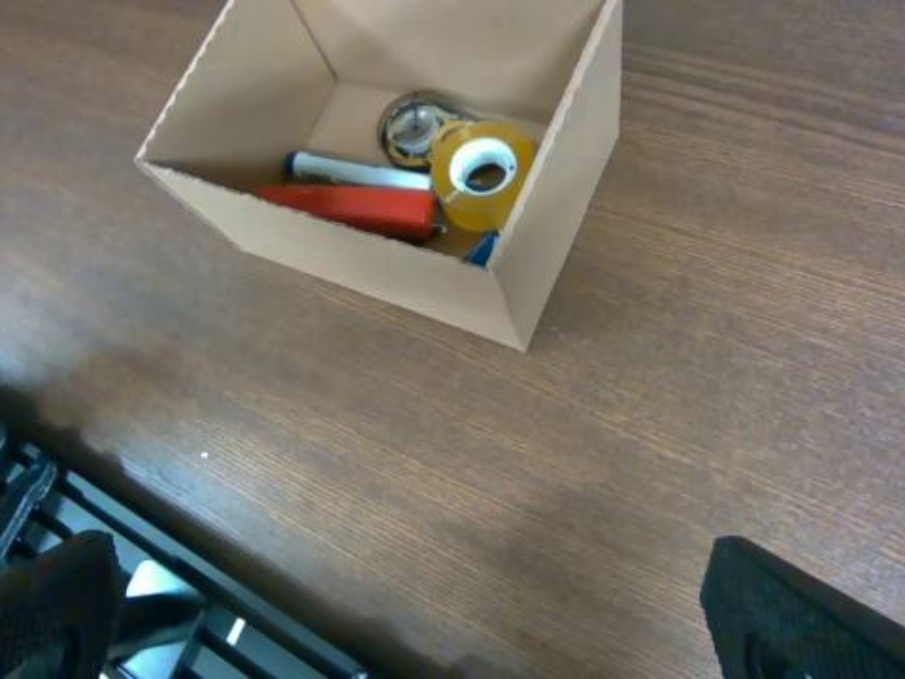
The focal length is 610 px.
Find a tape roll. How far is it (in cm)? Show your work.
Location: (481, 149)
Endpoints: (483, 121), (483, 231)
Size in the image = 231 − 121 = 110 px
Actual size ≈ 5.8 cm
Distance from the camera = focal length × actual size / size in the image = 610 × 5.8 / 110 = 32.2 cm
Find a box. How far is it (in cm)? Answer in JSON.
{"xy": [304, 63], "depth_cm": 36.7}
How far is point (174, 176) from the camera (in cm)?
28.6
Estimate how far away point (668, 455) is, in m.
0.28
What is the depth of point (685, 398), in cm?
28.4
